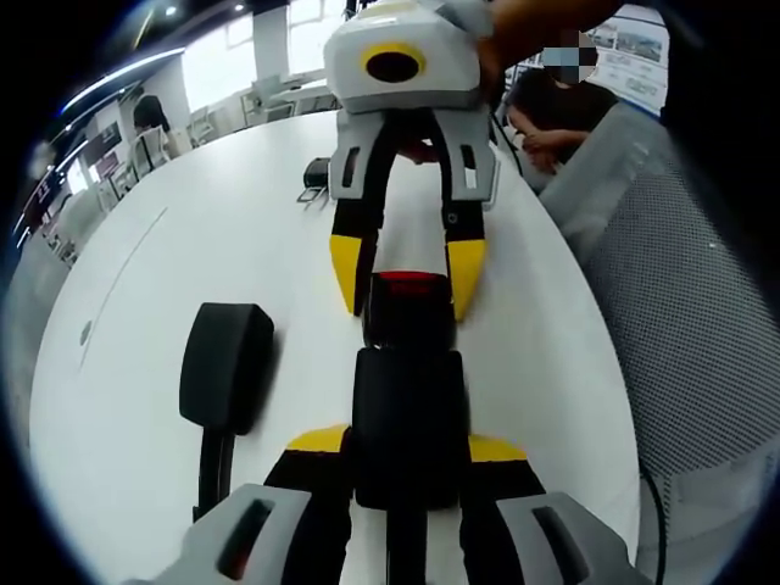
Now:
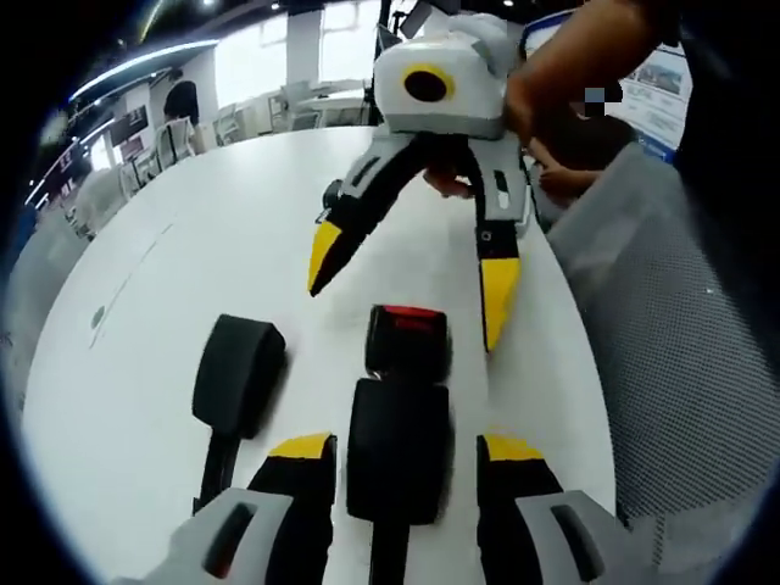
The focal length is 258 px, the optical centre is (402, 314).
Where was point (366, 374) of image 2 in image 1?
[365, 345]
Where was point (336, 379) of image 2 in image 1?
[332, 358]
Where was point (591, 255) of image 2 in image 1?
[583, 216]
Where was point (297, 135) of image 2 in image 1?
[271, 127]
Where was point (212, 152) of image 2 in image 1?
[187, 155]
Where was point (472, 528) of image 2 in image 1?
hidden
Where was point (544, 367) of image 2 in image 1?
[550, 328]
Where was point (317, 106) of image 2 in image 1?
[290, 98]
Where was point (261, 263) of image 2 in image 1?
[243, 249]
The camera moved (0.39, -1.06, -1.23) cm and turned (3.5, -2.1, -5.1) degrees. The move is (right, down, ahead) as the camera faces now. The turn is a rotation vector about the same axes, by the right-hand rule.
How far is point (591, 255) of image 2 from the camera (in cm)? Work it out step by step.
In image 1: (583, 216)
Lens distortion: too large to triangulate
Depth by eye ≈ 23.8 cm
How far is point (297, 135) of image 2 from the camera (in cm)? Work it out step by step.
In image 1: (271, 127)
Lens distortion: too large to triangulate
Depth by eye ≈ 52.6 cm
